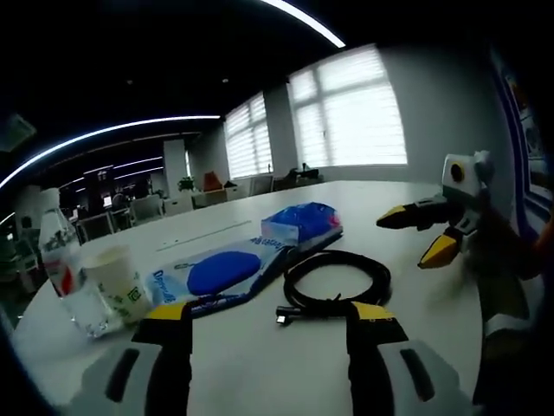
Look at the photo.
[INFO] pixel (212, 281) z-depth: 22 centimetres
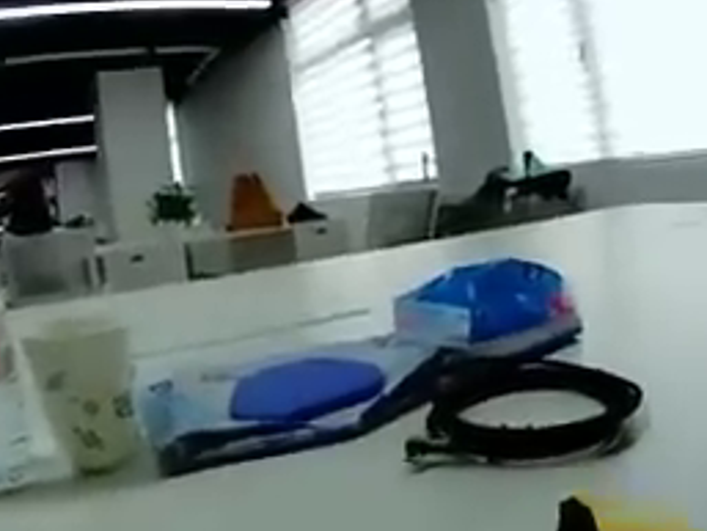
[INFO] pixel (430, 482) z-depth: 27 centimetres
